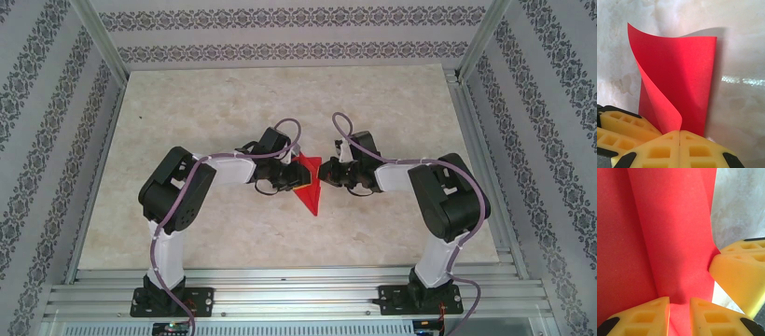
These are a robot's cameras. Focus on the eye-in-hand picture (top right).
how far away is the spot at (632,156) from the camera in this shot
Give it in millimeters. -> Around 59 mm.
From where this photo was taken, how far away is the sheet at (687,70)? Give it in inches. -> The depth is 4.0 in.
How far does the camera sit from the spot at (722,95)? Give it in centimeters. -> 8.8 cm from the camera.
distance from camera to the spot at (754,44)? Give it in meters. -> About 0.074 m.
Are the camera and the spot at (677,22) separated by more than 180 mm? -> No.
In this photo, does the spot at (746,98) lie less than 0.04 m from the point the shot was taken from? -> No.
